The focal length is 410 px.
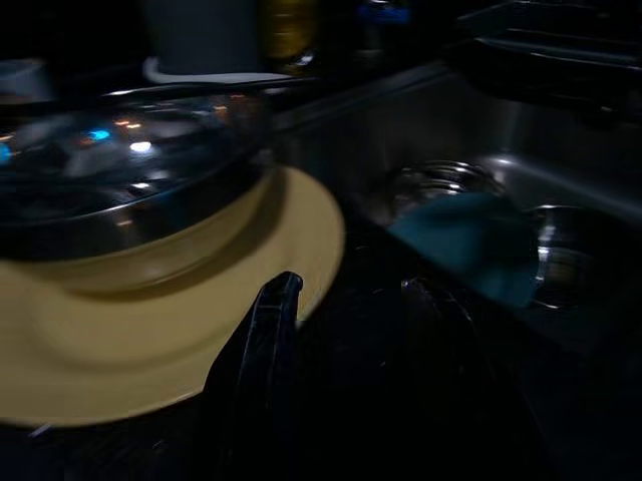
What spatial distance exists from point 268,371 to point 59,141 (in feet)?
0.782

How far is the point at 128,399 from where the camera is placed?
16.3 centimetres

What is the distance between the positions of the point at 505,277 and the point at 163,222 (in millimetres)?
371

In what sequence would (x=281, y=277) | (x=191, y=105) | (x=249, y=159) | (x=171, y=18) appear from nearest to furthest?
(x=281, y=277) < (x=249, y=159) < (x=191, y=105) < (x=171, y=18)

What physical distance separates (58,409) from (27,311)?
0.078 metres

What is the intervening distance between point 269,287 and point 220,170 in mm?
103

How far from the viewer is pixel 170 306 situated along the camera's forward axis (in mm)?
212

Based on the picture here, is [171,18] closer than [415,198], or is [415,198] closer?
[171,18]

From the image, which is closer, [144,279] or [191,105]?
[144,279]

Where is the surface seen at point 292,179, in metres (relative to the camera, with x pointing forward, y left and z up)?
(0.281, 0.023, 0.038)

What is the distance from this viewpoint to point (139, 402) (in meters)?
0.160

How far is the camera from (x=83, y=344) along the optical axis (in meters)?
0.198

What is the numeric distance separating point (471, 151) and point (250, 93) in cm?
44.0

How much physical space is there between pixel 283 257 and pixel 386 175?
328mm

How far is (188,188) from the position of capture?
173 mm

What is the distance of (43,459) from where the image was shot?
15.7 centimetres

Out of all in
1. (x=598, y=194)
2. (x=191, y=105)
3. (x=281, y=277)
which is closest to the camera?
(x=281, y=277)

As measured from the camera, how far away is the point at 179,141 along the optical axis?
0.252 m

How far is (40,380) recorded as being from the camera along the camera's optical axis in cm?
17.7

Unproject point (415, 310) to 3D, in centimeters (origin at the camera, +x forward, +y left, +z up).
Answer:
(9.6, -2.1, -1.7)

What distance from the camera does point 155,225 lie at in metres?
0.173

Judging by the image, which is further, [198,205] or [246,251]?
[246,251]

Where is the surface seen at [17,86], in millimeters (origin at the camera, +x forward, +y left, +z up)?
(368, 278, 134)
